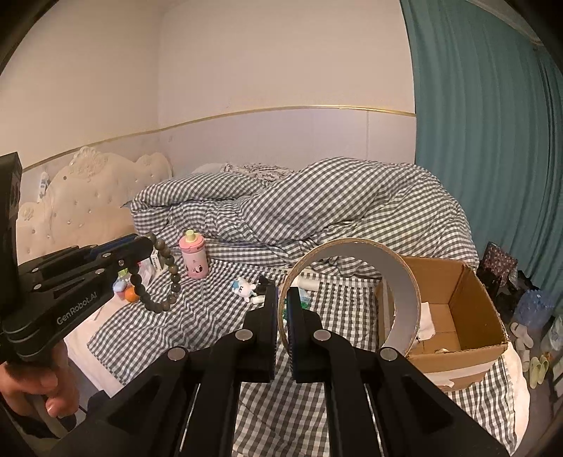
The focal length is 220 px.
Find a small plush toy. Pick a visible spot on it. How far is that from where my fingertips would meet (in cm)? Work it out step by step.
Where the fingertips would meet: pixel (283, 295), depth ~ 12.9 cm
Small plush toy: pixel (241, 286), depth ~ 58.1 cm
Ahead = object depth - fingertip depth = 58.1 - 12.9 = 45.2 cm
Right of the fingertips ~ -11.0 cm
Down from the fingertips ~ 10.2 cm
Total distance = sqrt(ahead**2 + right**2 + down**2) = sqrt(45.2**2 + (-11.0)**2 + 10.2**2) = 47.6 cm
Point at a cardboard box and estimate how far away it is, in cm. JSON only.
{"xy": [458, 288], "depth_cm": 40.4}
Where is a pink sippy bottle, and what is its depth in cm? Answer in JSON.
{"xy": [192, 245], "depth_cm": 63.3}
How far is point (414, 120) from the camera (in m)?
1.047
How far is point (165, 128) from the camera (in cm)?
158.8
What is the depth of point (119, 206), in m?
1.221
